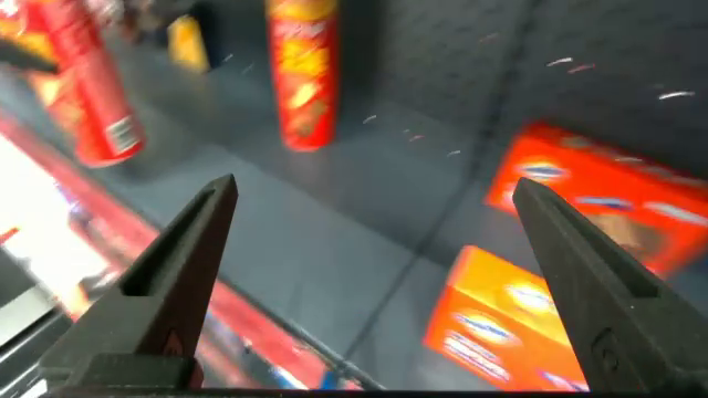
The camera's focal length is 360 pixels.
* **the spot at pixel (493, 241) camera distance (mm):** 376
* **the spot at pixel (288, 302) distance from viewpoint (mm):** 322
* **the spot at pixel (401, 194) depth value (mm):** 420
* **distant one of the spot at pixel (116, 338), the spot at pixel (502, 17):** spot at pixel (502, 17)
* **the spot at pixel (256, 23) distance from lens (mm):** 527
* **depth of the spot at pixel (273, 149) (mm):** 471
